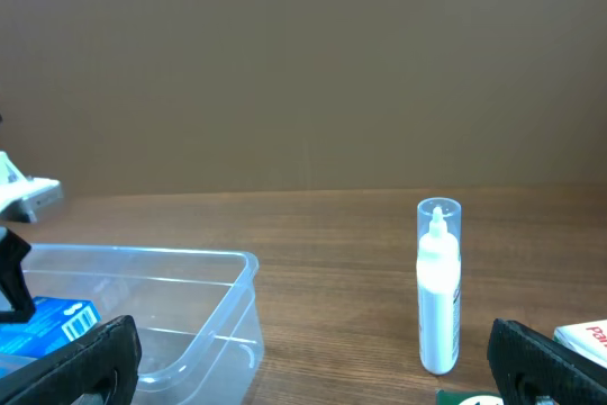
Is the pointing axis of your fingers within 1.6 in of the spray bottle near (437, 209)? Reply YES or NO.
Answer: NO
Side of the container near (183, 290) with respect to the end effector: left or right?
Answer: Left.
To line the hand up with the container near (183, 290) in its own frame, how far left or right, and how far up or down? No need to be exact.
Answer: 13 cm to the left / 15 cm down.
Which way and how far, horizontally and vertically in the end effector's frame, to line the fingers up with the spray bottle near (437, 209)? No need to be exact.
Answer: 8 cm to the right / 4 cm down.
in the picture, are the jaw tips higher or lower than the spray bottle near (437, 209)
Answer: Lower.
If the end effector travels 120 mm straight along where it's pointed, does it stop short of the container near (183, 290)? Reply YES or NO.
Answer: YES
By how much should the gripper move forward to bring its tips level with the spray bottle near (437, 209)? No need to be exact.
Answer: About 15 cm.
